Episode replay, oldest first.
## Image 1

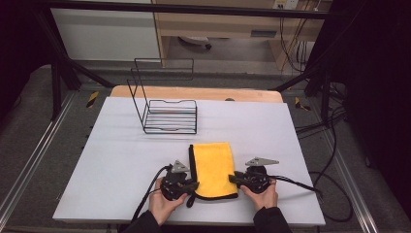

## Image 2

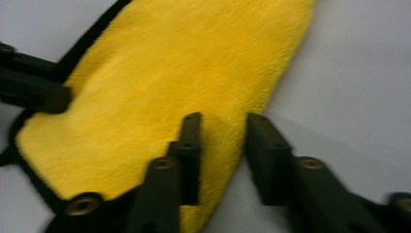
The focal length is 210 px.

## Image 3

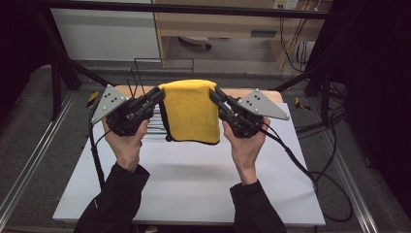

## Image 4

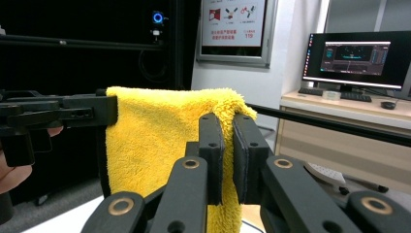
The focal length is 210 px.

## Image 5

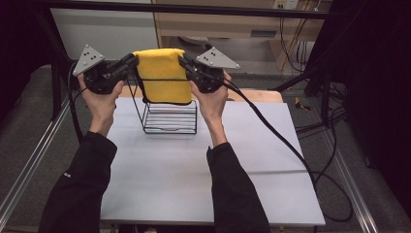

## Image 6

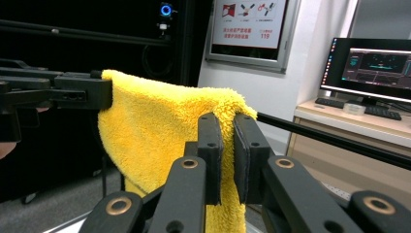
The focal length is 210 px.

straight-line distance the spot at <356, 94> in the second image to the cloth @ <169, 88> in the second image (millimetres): 100
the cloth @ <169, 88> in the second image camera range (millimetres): 120
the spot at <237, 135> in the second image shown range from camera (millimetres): 91
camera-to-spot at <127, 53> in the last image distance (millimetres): 1290
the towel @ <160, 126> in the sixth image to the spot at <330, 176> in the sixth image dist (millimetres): 1371
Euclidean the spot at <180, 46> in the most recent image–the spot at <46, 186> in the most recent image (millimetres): 1252
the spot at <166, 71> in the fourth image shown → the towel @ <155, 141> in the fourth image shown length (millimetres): 1540
